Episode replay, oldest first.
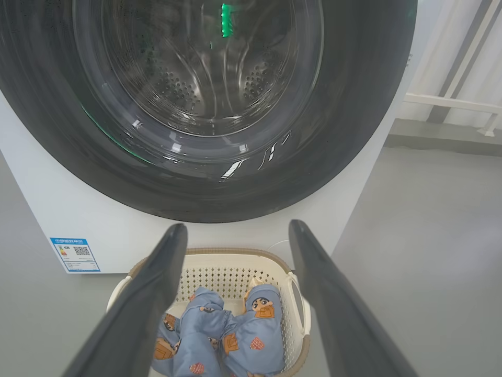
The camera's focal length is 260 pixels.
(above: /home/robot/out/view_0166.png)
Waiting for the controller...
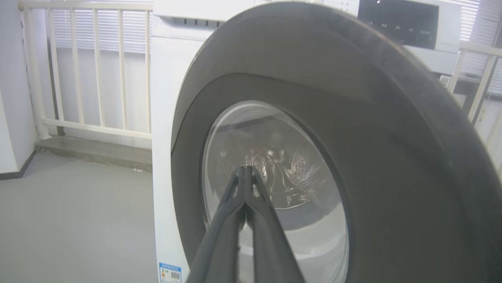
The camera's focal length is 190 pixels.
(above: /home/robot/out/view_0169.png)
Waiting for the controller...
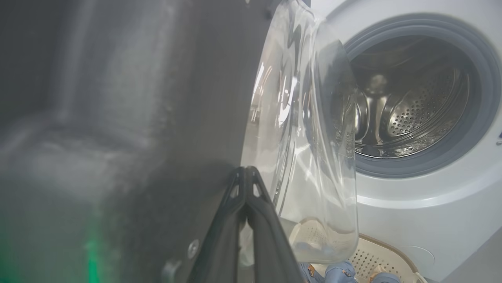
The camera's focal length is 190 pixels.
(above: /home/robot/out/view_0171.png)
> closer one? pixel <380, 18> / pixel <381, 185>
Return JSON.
{"value": "pixel <380, 18>"}
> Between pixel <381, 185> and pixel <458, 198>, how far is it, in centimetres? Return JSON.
{"value_cm": 14.0}
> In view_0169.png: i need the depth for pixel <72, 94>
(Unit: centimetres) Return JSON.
{"value_cm": 121.8}
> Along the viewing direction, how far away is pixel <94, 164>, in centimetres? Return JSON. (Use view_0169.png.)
{"value_cm": 128.2}
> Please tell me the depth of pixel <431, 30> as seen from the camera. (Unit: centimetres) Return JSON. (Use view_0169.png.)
{"value_cm": 32.6}
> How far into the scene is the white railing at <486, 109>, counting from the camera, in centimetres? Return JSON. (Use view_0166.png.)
{"value_cm": 121.7}
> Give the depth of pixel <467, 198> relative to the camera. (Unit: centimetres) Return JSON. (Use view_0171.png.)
{"value_cm": 37.2}
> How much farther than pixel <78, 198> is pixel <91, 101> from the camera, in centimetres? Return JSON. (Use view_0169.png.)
{"value_cm": 30.0}
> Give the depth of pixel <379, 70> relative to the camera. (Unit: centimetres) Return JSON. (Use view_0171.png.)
{"value_cm": 38.4}
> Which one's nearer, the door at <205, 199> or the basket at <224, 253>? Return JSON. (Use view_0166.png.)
{"value": "door"}
